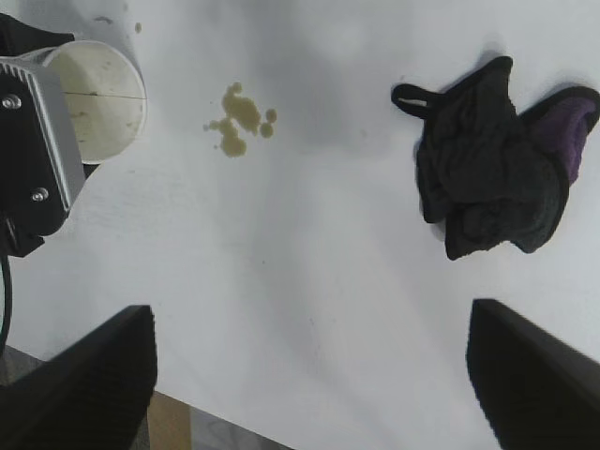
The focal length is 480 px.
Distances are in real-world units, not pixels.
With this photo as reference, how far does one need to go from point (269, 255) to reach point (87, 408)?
10.81 inches

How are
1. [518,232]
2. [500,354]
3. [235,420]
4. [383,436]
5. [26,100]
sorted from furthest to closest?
[235,420], [383,436], [518,232], [26,100], [500,354]

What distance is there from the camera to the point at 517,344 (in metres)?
0.097

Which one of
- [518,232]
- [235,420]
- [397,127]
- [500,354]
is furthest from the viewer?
[235,420]

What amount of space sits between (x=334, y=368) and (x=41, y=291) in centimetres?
30.6

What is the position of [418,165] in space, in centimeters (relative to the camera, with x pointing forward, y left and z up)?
(29.4, -7.1, 3.0)

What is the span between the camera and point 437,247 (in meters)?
0.308

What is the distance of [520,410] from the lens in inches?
3.82

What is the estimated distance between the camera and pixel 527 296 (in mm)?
293

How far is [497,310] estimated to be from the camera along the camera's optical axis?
4.30 inches

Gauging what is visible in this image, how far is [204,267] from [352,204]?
139 millimetres

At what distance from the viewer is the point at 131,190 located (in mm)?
404

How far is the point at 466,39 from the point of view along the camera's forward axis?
10.68 inches

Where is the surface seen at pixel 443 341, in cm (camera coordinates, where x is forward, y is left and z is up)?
(32.1, -9.3, -8.4)

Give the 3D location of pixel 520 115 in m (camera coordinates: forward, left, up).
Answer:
(0.266, -0.119, 0.054)

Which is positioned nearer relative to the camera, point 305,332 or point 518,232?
point 518,232

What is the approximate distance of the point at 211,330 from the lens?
400mm

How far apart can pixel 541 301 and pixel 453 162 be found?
0.104 metres

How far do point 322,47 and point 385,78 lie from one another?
0.046 metres

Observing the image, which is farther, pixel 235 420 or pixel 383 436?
pixel 235 420

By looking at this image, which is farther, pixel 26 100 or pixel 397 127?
pixel 397 127

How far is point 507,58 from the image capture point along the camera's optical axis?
0.259 m

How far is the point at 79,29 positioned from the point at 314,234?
0.822ft
